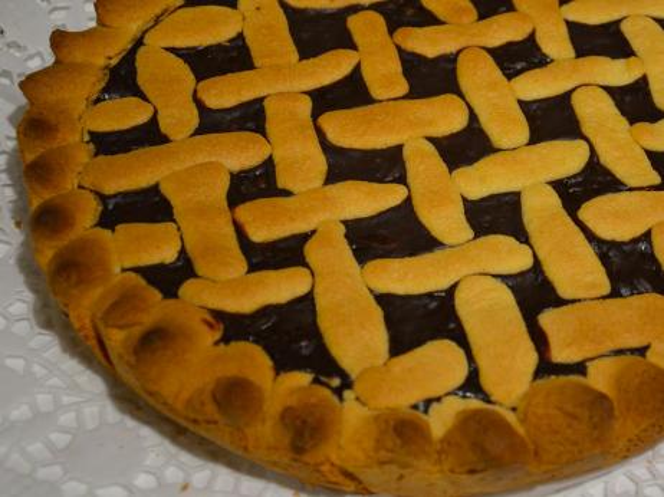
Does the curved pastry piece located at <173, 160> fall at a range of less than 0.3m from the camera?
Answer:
No
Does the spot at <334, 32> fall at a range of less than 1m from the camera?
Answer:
Yes
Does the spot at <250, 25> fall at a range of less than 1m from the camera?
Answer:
Yes
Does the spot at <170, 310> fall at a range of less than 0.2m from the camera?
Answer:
No
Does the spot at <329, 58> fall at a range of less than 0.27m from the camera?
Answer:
No
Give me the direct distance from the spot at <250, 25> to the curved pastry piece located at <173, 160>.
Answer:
69mm
